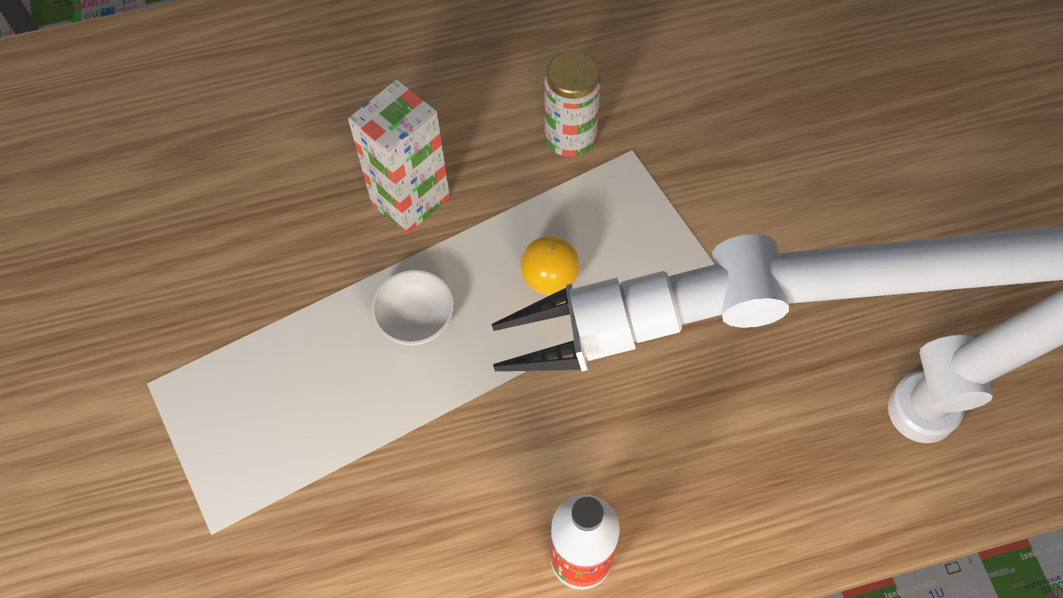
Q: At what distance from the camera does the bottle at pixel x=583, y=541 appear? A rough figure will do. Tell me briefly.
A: Approximately 3 feet.
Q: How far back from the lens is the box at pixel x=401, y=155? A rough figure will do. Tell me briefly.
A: 4 feet from the camera.
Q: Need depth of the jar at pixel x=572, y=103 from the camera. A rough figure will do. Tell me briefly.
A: The depth is 4 feet.
